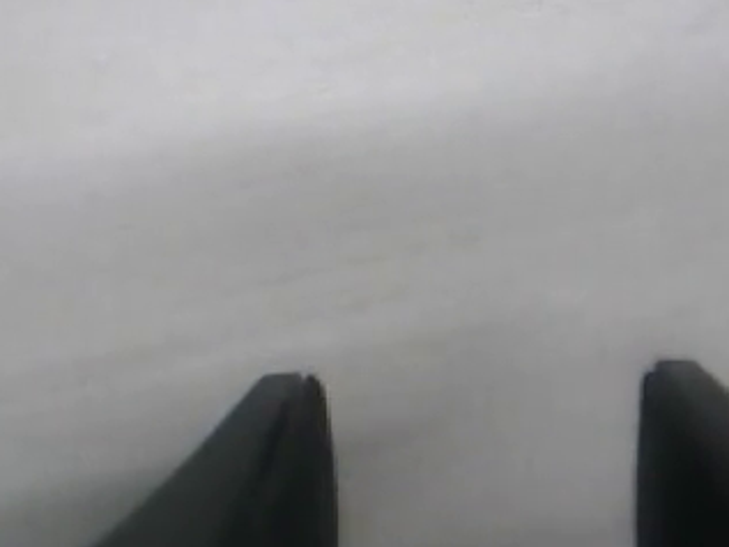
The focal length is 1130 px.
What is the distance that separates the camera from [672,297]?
0.206 meters

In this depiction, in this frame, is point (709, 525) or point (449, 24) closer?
point (709, 525)

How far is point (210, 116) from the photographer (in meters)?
0.201

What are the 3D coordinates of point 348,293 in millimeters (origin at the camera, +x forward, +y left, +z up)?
(205, 3, -3)

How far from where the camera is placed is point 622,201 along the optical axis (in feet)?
0.668

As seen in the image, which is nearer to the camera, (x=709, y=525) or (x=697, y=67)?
(x=709, y=525)

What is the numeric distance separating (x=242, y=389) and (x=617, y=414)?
2.69 inches

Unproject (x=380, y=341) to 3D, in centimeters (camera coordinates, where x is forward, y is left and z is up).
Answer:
(20.6, -0.3, -1.2)

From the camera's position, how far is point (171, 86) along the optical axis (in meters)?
0.200

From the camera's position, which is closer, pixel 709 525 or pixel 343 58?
pixel 709 525

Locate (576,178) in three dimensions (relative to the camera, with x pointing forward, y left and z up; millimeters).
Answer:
(203, -38, 17)

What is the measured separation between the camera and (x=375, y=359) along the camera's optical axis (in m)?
0.206

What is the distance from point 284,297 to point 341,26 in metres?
0.049

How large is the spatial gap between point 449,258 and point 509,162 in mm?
21

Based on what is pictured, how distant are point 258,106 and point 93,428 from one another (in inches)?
2.48

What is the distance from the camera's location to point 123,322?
20.4 cm

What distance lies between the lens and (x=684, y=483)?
9.8 centimetres

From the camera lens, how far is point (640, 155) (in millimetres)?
203

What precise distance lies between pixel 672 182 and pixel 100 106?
0.337ft

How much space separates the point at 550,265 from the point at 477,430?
1.30 inches

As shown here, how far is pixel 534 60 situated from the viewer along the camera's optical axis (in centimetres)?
20.1
